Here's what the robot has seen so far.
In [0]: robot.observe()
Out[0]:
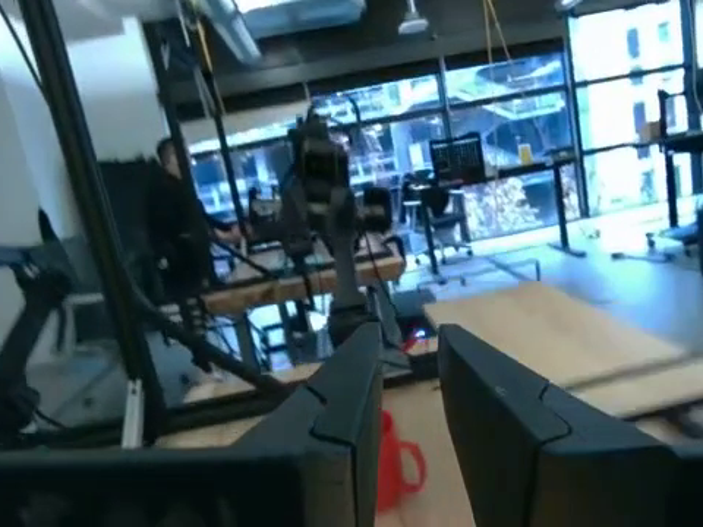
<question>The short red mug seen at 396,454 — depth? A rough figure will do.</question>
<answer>0.5m</answer>
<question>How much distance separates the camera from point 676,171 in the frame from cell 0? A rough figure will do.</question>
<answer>4.2m</answer>
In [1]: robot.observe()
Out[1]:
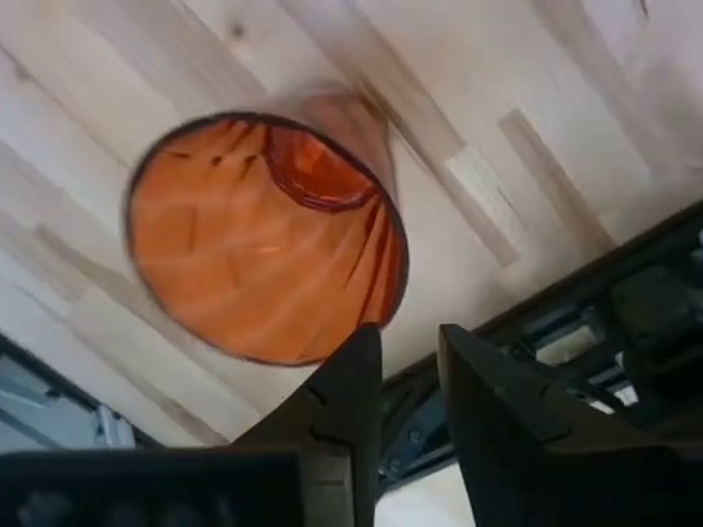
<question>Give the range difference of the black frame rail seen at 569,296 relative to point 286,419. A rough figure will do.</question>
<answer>0.2m</answer>
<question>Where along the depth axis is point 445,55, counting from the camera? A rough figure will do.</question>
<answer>0.2m</answer>
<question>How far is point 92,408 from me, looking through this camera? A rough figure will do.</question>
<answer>0.4m</answer>
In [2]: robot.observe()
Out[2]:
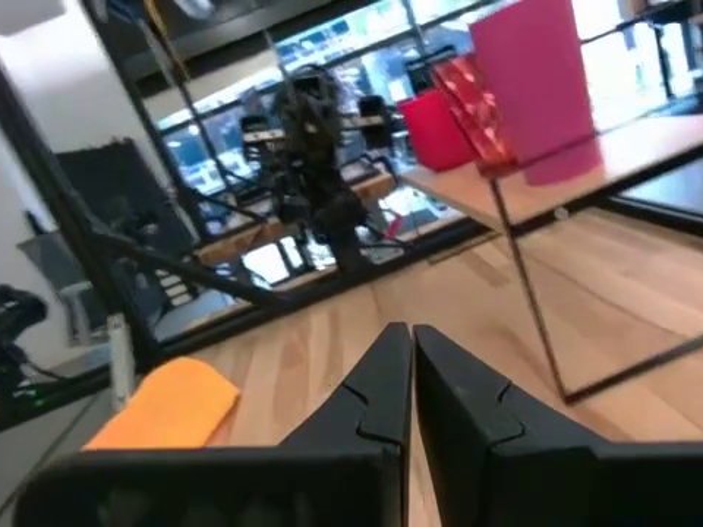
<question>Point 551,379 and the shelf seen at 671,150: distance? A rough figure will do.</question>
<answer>0.2m</answer>
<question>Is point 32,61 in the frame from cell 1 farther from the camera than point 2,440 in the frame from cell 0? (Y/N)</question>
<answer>N</answer>
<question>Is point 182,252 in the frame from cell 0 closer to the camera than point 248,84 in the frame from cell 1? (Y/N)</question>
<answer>N</answer>
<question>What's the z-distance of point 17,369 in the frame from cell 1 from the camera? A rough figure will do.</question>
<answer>0.4m</answer>
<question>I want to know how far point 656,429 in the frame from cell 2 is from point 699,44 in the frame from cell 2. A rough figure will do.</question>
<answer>4.5m</answer>
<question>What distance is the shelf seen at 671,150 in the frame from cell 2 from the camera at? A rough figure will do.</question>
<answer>0.3m</answer>
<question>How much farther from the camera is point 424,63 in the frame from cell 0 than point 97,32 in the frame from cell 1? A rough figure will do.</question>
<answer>4.4m</answer>
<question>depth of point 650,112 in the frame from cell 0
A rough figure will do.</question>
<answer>4.5m</answer>
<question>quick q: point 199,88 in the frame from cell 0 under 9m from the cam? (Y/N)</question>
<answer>Y</answer>
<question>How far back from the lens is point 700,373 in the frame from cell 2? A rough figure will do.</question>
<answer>0.3m</answer>
